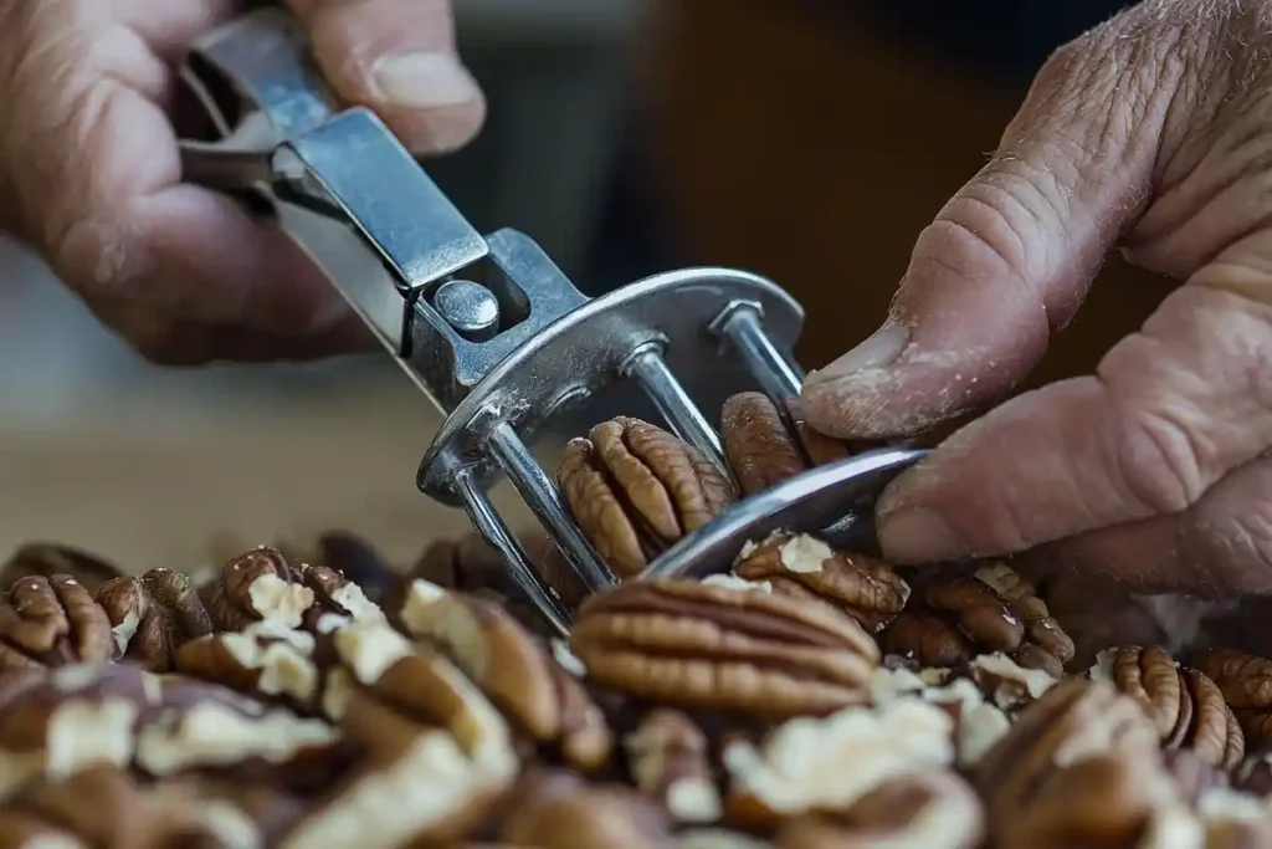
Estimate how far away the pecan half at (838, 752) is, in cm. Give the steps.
Endpoints: (729, 782), (952, 736)
True span ≈ 2.6 cm
Apparent span = √((952 − 729)² + (782 − 736)²) = 228 px
Focal length ≈ 2570 px
Depth = focal length × true span / apparent span = 2570 × 2.6 / 228 = 29.3 cm
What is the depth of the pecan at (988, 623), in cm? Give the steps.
Endpoints: (880, 633), (1075, 648)
True span ≈ 2.5 cm
Apparent span = √((1075 − 880)² + (648 − 633)²) = 196 px
Depth = focal length × true span / apparent span = 2570 × 2.5 / 196 = 32.8 cm
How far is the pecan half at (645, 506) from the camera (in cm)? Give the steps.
Endpoints: (585, 536), (699, 452)
True span ≈ 1.8 cm
Apparent span = √((699 − 585)² + (536 − 452)²) = 142 px
Depth = focal length × true span / apparent span = 2570 × 1.8 / 142 = 32.6 cm
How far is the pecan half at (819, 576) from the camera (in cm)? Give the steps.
Endpoints: (747, 545), (900, 612)
True span ≈ 2.1 cm
Apparent span = √((900 − 747)² + (612 − 545)²) = 167 px
Depth = focal length × true span / apparent span = 2570 × 2.1 / 167 = 32.3 cm
